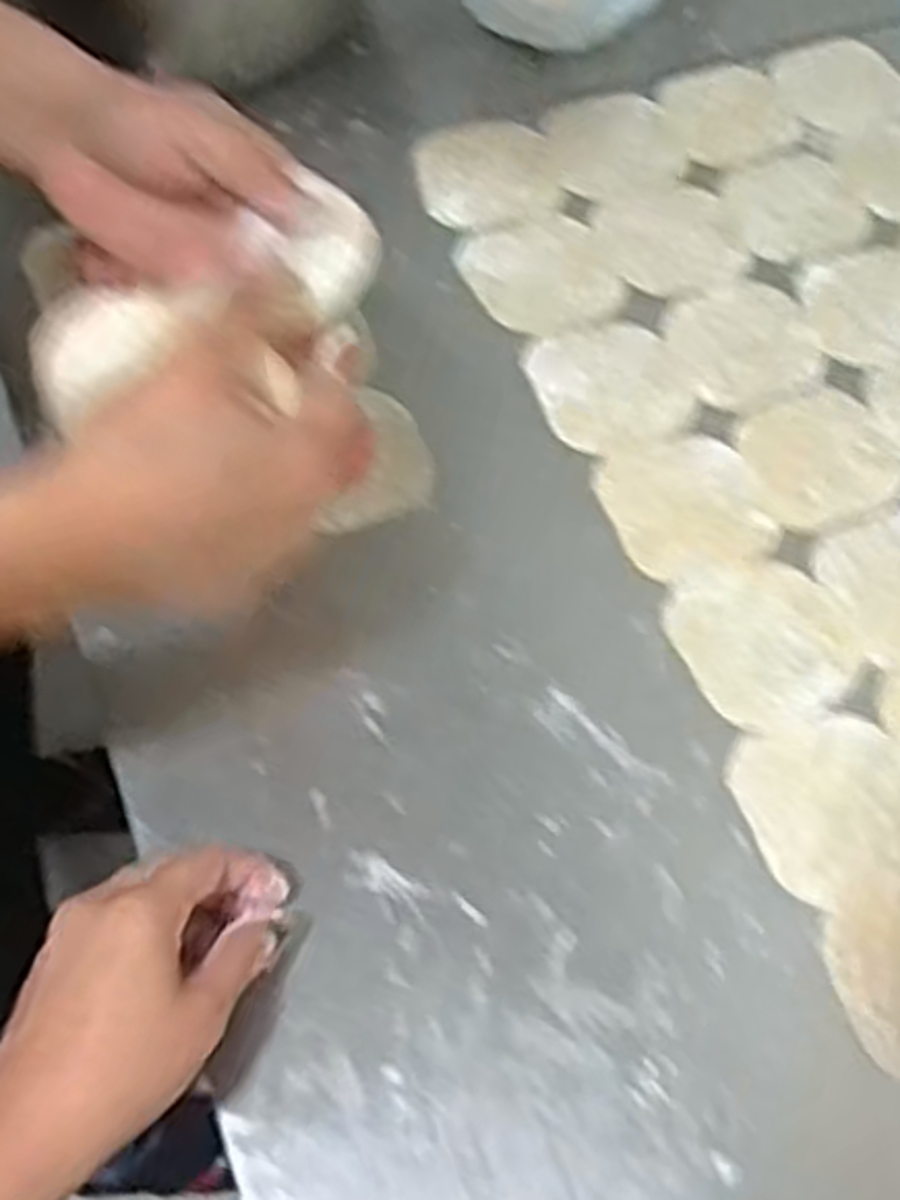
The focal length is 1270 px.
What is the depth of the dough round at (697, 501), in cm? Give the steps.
Endpoints: (594, 470), (780, 536)
Physical size ~ 9.9 cm
Size in pixels = sqrt((780 - 594)**2 + (536 - 470)**2) = 197 px
Distance = focal length * physical size / size in pixels = 1270 * 9.9 / 197 = 63.8 cm
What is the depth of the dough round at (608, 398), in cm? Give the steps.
Endpoints: (540, 406), (680, 369)
Physical size ~ 7.7 cm
Size in pixels = sqrt((680 - 540)**2 + (406 - 369)**2) = 145 px
Distance = focal length * physical size / size in pixels = 1270 * 7.7 / 145 = 67.4 cm
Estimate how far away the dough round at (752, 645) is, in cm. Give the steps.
Endpoints: (719, 566), (814, 716)
Physical size ~ 8.4 cm
Size in pixels = sqrt((814 - 719)**2 + (716 - 566)**2) = 178 px
Distance = focal length * physical size / size in pixels = 1270 * 8.4 / 178 = 59.9 cm
